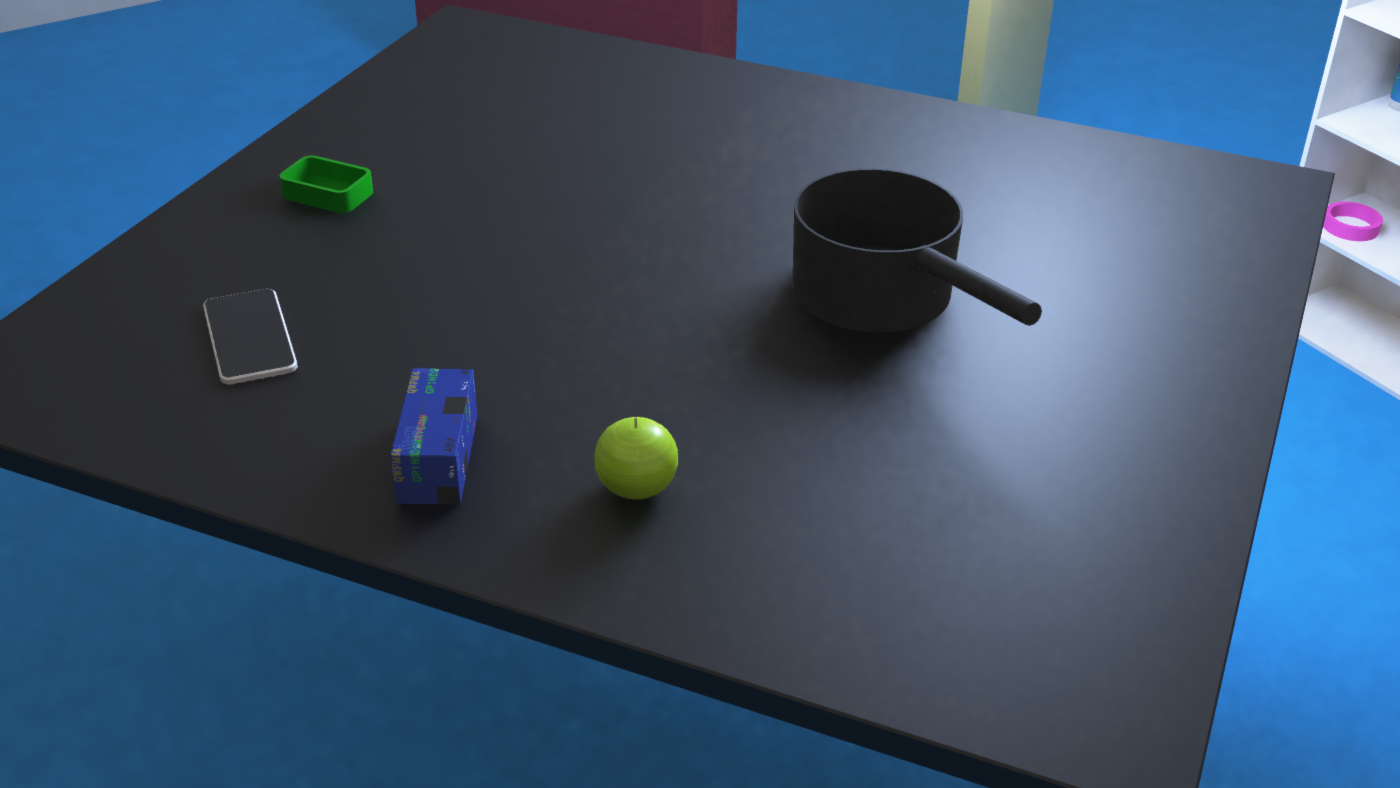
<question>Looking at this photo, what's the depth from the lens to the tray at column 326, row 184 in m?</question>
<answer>Roughly 1.84 m</answer>
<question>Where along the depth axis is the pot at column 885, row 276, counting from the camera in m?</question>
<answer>Roughly 1.57 m</answer>
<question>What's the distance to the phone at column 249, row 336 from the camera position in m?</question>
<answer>Roughly 1.58 m</answer>
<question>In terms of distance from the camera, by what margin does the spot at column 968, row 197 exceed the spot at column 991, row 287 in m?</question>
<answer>Roughly 0.37 m</answer>
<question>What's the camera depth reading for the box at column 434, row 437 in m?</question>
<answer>Roughly 1.38 m</answer>
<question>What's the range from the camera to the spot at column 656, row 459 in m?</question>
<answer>Roughly 1.36 m</answer>
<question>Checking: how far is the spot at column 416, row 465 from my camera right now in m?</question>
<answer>Roughly 1.36 m</answer>
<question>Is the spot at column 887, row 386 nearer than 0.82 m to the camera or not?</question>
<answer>No</answer>
